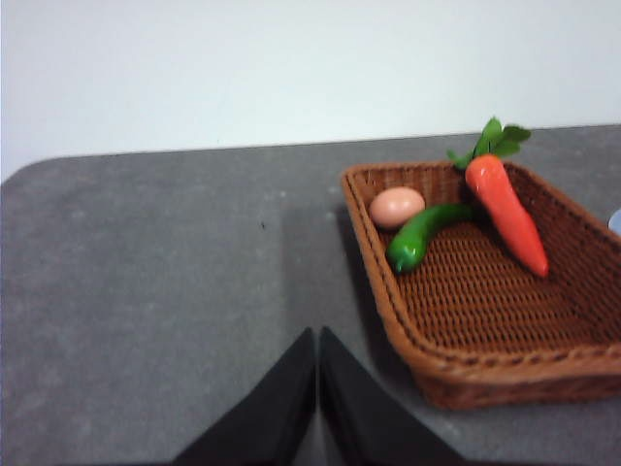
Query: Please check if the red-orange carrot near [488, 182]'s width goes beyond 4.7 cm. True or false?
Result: false
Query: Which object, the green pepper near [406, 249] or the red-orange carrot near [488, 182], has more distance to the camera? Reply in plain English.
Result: Seen from the camera, of the green pepper near [406, 249] and the red-orange carrot near [488, 182] the further one is the red-orange carrot.
